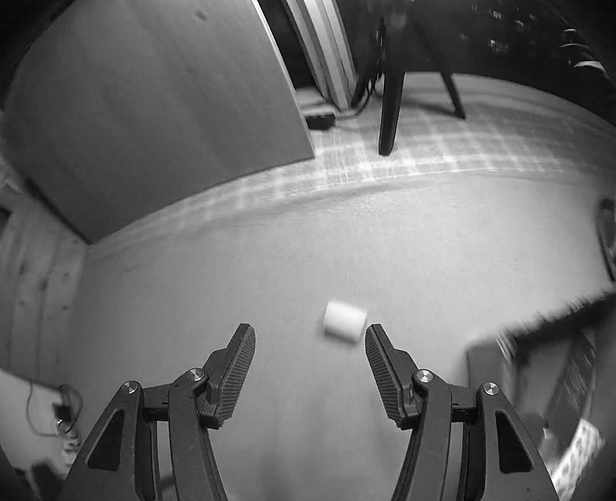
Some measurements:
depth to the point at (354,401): 15.3 centimetres.
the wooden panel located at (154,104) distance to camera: 18.7 centimetres.
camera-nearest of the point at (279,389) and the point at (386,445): The point at (386,445).
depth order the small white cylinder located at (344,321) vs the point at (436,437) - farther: The small white cylinder located at (344,321).
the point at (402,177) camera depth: 21.3 centimetres.
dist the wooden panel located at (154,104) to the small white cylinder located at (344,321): 31.2 centimetres.
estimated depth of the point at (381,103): 27.6 centimetres.
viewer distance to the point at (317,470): 13.6 centimetres.
